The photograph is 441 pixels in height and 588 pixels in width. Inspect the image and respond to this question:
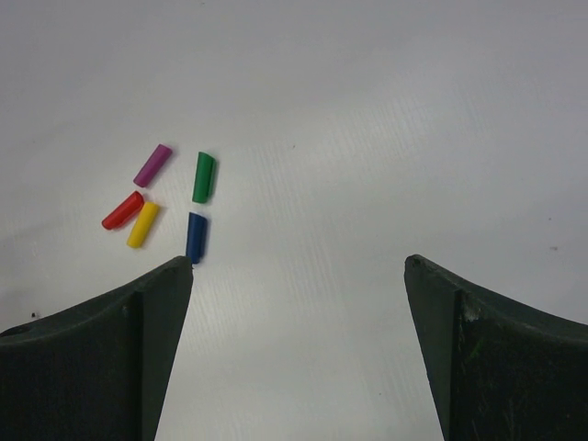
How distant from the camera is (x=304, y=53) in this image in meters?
0.296

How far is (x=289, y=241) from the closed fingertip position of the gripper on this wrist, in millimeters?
132

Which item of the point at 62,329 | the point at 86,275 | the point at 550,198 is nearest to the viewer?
the point at 62,329

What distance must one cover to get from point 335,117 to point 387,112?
0.130 feet

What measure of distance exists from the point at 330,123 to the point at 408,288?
0.579 ft

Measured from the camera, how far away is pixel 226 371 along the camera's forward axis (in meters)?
0.280

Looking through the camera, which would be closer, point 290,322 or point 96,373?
point 96,373

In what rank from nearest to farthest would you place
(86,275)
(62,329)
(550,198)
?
(62,329)
(550,198)
(86,275)

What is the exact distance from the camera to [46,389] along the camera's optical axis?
6.5 cm

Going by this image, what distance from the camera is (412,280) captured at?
139mm

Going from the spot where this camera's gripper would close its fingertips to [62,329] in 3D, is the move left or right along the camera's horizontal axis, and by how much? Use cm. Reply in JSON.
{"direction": "left", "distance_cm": 4.9}

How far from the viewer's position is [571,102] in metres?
0.251

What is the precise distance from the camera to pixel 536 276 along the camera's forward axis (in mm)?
244

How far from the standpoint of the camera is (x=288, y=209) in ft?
0.934

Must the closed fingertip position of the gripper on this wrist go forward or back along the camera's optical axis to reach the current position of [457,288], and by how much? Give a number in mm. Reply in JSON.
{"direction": "back", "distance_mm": 47}

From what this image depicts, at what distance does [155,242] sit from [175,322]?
0.629 feet

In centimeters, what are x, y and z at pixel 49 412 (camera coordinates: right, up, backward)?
(-4.8, -3.6, -6.8)

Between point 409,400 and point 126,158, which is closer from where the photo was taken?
point 409,400

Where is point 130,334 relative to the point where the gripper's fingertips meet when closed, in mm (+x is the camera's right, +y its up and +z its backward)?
(-44, -14, 53)

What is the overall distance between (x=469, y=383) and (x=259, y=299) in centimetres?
20.4

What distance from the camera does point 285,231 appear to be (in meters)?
0.283

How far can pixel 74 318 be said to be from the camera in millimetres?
84

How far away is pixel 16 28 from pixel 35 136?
121 mm

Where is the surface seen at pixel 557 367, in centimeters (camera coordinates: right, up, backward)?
(4.4, -2.4, -6.1)

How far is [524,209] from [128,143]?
12.81 inches

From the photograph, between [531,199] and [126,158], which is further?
[126,158]

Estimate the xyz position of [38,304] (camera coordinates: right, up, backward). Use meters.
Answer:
(-0.236, -0.071, -0.321)
